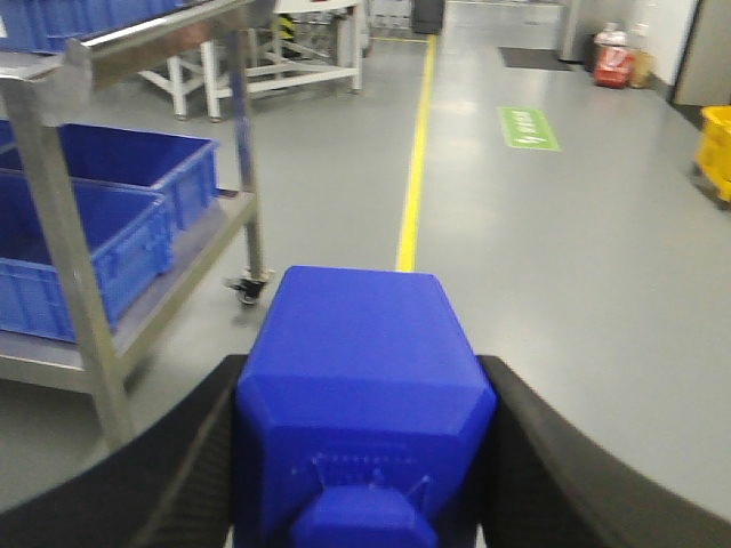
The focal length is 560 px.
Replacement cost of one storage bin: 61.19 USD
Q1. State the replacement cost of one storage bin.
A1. 61.19 USD

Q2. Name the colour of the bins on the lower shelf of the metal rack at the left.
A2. blue

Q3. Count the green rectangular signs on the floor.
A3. one

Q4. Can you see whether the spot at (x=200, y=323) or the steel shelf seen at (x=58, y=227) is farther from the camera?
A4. The farther one is the spot at (x=200, y=323).

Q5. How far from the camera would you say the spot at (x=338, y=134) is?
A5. Approximately 3.12 m.

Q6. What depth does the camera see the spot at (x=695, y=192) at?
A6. Depth: 2.67 m.

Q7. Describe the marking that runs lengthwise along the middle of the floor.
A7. a straight yellow line

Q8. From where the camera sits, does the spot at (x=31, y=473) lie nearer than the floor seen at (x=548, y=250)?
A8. Yep

